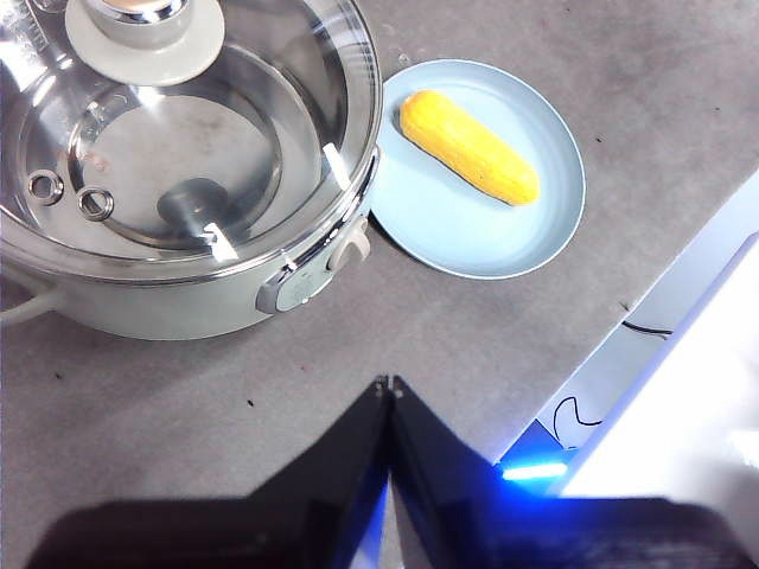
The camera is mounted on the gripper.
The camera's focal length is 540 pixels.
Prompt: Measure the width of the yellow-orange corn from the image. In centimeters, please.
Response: 4.4 centimeters

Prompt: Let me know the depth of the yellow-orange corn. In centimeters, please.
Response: 43.1 centimeters

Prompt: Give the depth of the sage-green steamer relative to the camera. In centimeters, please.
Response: 27.5 centimeters

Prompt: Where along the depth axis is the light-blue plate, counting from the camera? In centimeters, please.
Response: 44.2 centimeters

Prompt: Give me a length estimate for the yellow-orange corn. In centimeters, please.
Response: 13.4 centimeters

